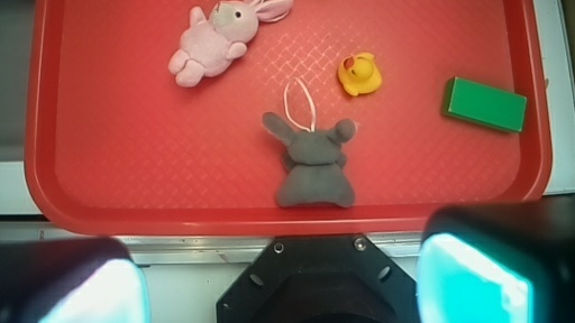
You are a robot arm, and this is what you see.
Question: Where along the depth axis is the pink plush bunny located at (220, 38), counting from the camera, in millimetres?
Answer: 272mm

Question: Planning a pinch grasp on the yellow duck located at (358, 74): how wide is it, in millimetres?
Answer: 29mm

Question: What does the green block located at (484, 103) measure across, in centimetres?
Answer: 3.2cm

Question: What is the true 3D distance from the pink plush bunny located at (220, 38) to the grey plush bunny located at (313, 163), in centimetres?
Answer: 11.3cm

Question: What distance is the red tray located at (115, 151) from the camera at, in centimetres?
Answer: 29.5cm

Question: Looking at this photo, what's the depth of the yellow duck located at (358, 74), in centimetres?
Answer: 27.7cm

